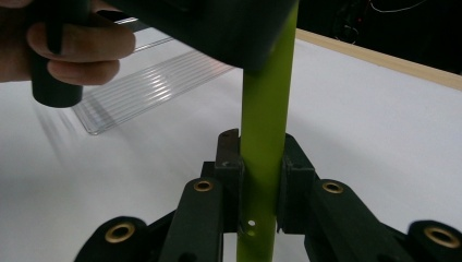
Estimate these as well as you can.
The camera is 174 millimeters above the table.
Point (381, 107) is 0 millimeters above the table.
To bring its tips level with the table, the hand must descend 92 millimeters.
